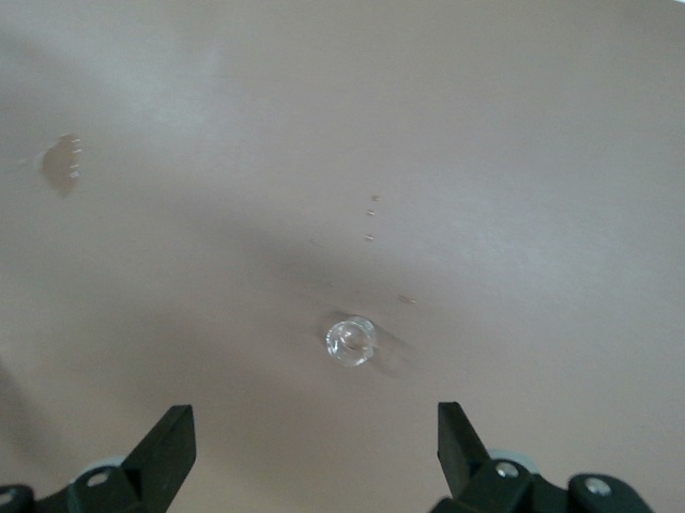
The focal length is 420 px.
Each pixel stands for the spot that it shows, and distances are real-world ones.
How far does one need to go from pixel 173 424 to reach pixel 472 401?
43.2 cm

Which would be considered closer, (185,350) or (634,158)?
(634,158)

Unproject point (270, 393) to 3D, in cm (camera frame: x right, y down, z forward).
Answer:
(-9.9, 17.9, 54.6)

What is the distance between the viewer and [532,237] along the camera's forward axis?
0.474 m

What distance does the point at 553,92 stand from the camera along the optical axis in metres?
0.465

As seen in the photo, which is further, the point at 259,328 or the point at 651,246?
the point at 259,328

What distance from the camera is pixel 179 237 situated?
1.863ft

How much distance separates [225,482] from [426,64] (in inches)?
23.77

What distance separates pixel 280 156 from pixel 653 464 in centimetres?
56.1

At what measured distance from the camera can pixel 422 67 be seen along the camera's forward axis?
1.622ft

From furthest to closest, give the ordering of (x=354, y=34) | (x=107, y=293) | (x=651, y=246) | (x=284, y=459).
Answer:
(x=107, y=293) > (x=284, y=459) > (x=354, y=34) > (x=651, y=246)

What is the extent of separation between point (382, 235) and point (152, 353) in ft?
1.192

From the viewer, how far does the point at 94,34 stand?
0.587m

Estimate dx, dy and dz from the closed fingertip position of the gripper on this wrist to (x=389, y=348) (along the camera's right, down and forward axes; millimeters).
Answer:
(65, 53, 348)

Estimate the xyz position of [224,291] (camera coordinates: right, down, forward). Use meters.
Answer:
(-0.162, 0.044, 0.556)

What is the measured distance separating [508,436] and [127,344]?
0.521 m

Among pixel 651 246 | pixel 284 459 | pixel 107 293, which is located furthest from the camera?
pixel 107 293

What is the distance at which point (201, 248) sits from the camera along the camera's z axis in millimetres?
561

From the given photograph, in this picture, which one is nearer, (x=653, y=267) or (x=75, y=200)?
(x=653, y=267)

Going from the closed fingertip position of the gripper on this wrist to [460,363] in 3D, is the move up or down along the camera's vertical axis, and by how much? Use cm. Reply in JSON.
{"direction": "down", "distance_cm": 6.7}

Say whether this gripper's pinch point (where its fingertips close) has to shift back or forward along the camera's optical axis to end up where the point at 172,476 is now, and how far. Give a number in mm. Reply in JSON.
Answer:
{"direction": "back", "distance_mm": 33}

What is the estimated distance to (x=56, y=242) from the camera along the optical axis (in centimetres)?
61.0

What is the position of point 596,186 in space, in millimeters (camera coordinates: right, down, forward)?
(281, -80, 459)

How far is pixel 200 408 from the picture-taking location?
1.861 feet

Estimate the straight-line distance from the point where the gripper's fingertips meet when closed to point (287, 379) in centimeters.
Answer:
39.5

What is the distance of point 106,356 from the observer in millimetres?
597

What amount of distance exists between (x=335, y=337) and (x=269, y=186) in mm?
213
